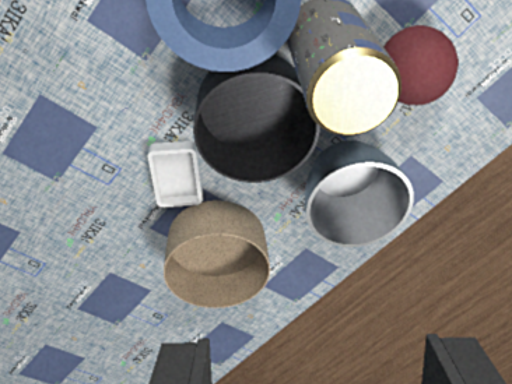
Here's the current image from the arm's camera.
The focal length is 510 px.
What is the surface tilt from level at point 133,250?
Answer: 0°.
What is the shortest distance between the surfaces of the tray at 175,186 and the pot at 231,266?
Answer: 0.9 cm.
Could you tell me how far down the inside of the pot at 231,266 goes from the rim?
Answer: 4.6 cm.
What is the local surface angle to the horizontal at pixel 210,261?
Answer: 0°.
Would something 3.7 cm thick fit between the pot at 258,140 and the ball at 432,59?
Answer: Yes.
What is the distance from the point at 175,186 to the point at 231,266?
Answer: 12.7 cm.
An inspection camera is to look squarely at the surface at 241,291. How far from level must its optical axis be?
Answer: 1°.
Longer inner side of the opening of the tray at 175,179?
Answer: 6.1 cm.
